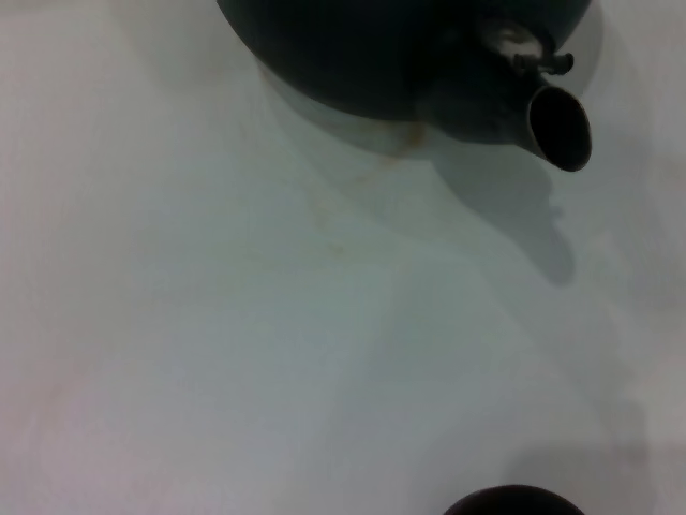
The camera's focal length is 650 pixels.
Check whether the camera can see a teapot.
Yes
